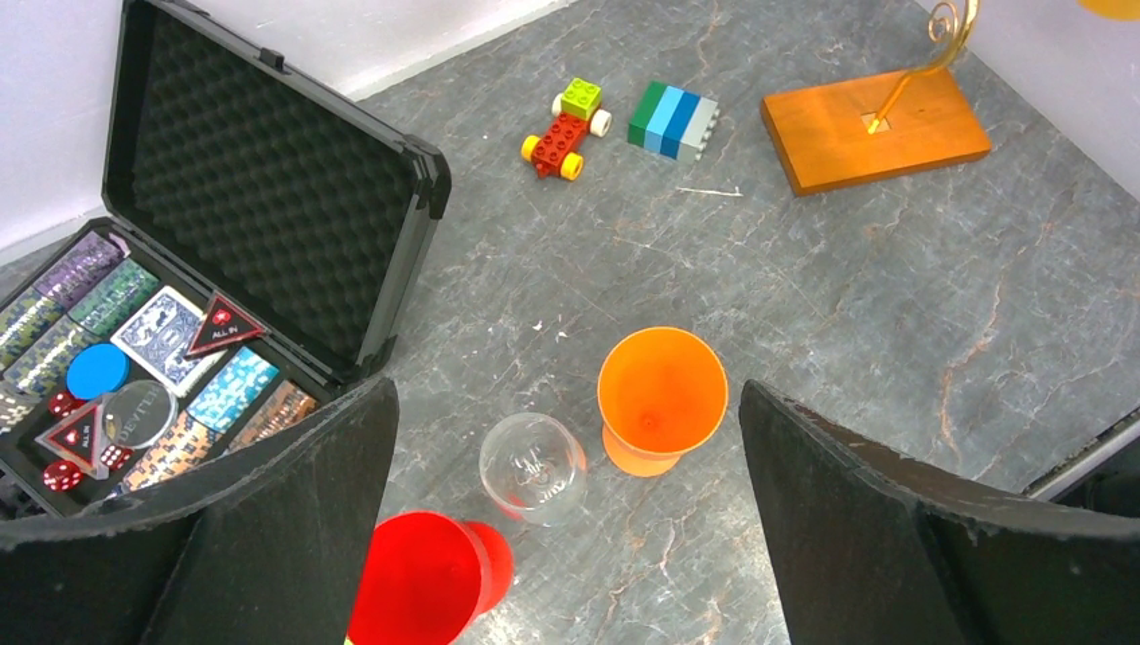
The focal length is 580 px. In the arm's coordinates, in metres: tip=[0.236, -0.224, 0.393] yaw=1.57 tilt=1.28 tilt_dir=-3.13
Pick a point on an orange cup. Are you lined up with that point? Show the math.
Orange cup: pixel (663, 379)
Going straight down, the gripper lands at: (590, 516)
Offset right in the picture ≈ 0.057 m
Offset up in the picture ≈ 0.089 m
Picture right, in the arm's axes = (cos(yaw), sin(yaw)) = (cos(1.57), sin(1.57)) = (0.001, 1.000)
Picture up, in the arm's axes = (-sin(yaw), cos(yaw)) = (-1.000, 0.001)
Move = offset right · picture right + offset up · picture up = 0.057 · (0.001, 1.000) + 0.089 · (-1.000, 0.001) = (-0.089, 0.057) m
Goal = tip + move = (0.236, -0.224) + (-0.089, 0.057) = (0.147, -0.167) m
Length of the move = √((-0.089)² + 0.057²) = 0.106 m
Lined up (within 0.02 m)? 0.106 ≥ 0.02, so no
